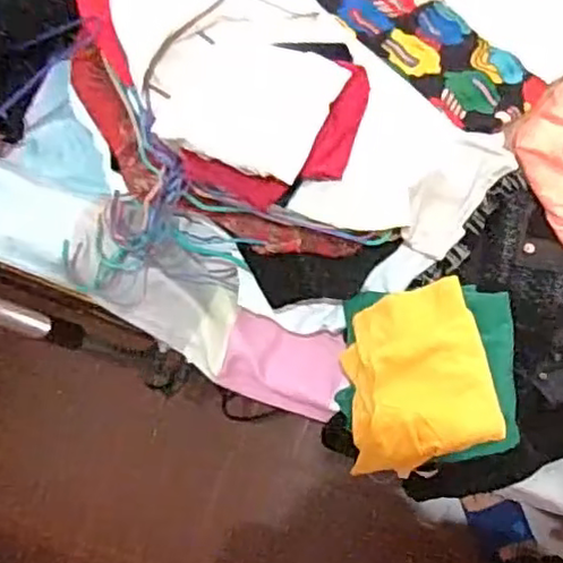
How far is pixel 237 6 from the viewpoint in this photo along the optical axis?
78.2 cm

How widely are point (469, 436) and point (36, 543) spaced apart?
921mm

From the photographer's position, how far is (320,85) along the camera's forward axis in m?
0.697

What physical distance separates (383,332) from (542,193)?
25.0 centimetres

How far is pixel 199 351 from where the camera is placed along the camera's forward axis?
0.859m

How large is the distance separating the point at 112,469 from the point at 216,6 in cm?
81.8

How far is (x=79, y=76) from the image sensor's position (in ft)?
2.742

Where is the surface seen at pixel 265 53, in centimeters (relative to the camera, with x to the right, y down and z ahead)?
(-0.8, -21.8, 73.7)

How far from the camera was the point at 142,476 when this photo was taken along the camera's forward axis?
4.145 feet

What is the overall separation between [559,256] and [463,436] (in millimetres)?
237

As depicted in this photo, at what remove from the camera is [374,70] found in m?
0.722

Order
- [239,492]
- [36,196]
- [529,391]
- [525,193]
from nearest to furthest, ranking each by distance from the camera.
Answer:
1. [529,391]
2. [525,193]
3. [36,196]
4. [239,492]

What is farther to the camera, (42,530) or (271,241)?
(42,530)

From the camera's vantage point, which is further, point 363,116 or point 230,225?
point 230,225

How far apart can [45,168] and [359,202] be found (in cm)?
40.6

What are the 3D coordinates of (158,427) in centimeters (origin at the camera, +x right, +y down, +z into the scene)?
(-21.1, 26.8, 126.6)

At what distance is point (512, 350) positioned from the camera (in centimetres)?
69.2

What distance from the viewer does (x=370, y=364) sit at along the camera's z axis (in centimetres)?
68.2

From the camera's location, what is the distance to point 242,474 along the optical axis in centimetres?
123.8

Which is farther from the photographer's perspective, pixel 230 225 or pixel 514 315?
pixel 230 225

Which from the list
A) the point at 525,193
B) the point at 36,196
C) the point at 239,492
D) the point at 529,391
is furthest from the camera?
the point at 239,492

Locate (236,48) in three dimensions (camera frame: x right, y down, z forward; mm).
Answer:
(-36, -226, 754)

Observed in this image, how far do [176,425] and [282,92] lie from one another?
2.405ft
